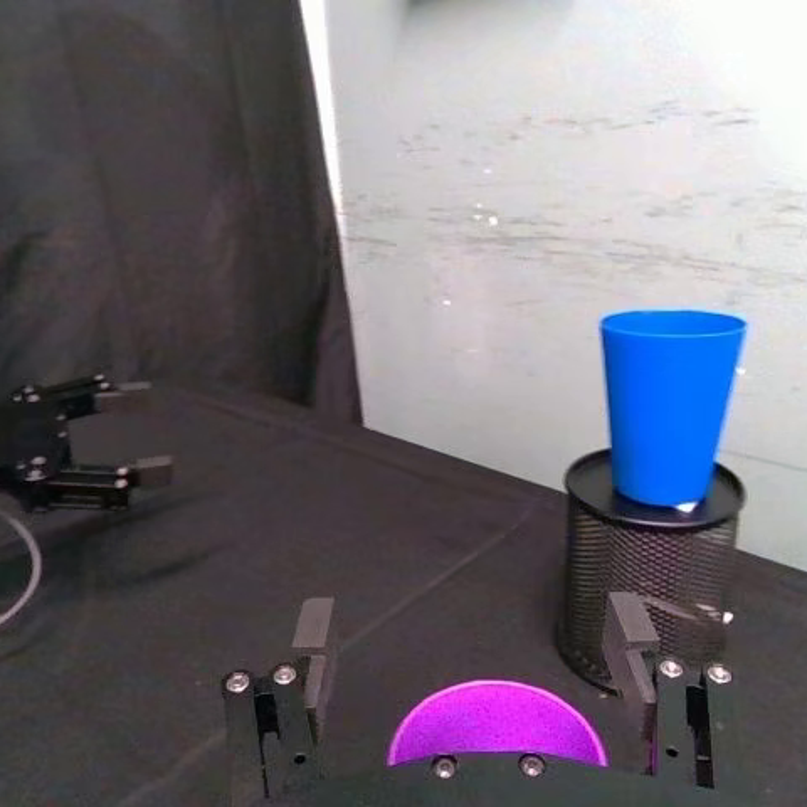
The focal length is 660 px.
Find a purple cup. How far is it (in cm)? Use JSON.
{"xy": [478, 715], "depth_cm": 22.4}
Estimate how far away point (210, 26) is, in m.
0.85
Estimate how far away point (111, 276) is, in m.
0.83
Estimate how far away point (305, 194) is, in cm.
101.2
